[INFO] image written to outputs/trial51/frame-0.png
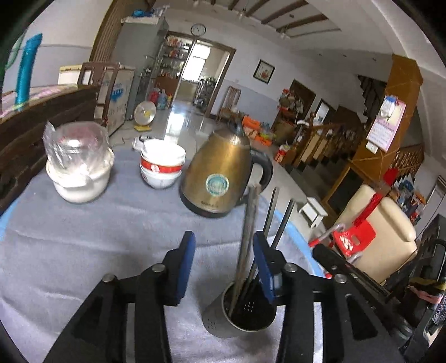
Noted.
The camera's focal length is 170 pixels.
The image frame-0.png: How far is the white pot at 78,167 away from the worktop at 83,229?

12.5 centimetres

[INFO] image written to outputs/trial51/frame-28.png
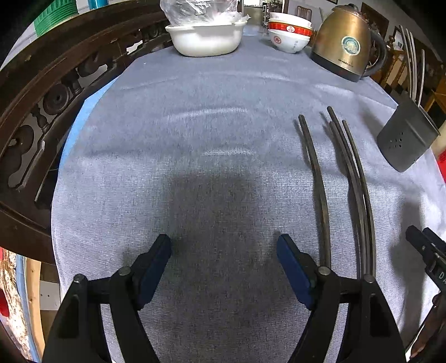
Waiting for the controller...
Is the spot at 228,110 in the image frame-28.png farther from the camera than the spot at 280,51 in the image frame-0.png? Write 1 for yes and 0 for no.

0

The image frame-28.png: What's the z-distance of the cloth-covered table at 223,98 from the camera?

19.8 centimetres

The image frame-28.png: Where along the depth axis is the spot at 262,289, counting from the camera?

10.5 centimetres

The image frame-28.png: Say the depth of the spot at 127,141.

16.5 centimetres

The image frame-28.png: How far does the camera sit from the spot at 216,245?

12.0 centimetres

